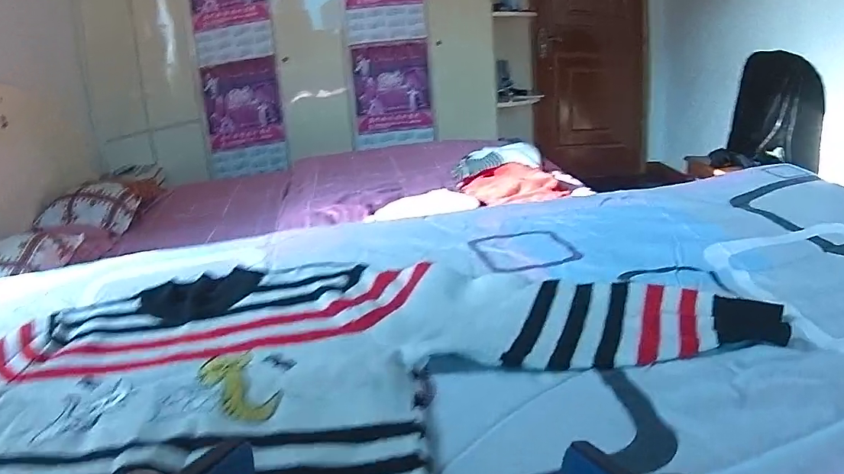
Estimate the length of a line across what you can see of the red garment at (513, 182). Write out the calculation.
True span ≈ 28.8 cm
Opposite edges: (460, 187), (559, 179)
Apparent span = sqrt((559 - 460)^2 + (187 - 179)^2) = 99 px
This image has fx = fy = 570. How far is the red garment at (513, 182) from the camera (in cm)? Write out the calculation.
Depth = focal length * true span / apparent span = 570 * 28.8 / 99 = 165.8 cm
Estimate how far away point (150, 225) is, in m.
1.830
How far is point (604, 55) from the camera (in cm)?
323.9
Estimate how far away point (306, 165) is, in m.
2.186
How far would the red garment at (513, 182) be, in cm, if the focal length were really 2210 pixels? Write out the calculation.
Depth = focal length * true span / apparent span = 2210 * 28.8 / 99 = 642.9 cm
